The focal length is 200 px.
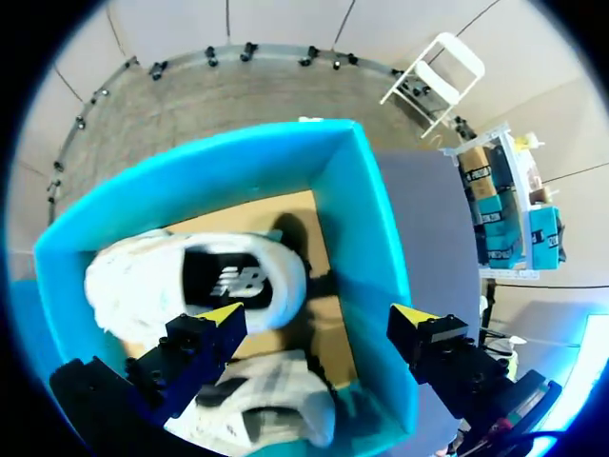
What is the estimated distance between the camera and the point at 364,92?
48.87 inches

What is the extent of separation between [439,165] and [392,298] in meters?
0.320

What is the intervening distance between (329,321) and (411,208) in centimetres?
21.0

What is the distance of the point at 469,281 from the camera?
31.5 centimetres

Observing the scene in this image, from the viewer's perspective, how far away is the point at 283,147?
0.121 metres

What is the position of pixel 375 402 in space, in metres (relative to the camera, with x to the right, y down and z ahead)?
(0.076, 0.225, 0.190)

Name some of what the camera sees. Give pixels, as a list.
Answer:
- back shoe (191, 280)

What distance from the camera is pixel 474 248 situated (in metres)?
0.327

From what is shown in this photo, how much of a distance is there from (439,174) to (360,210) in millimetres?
281

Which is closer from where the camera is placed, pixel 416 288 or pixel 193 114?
pixel 416 288

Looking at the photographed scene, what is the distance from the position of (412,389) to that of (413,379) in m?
0.013

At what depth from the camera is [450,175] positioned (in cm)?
32.5

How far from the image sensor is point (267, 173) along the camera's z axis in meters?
0.160

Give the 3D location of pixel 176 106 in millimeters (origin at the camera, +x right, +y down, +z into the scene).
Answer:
(-964, -871, 894)

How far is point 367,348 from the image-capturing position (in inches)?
7.31

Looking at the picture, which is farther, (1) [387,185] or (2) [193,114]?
(2) [193,114]

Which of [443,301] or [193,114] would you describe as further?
[193,114]

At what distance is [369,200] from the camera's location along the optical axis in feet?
0.402
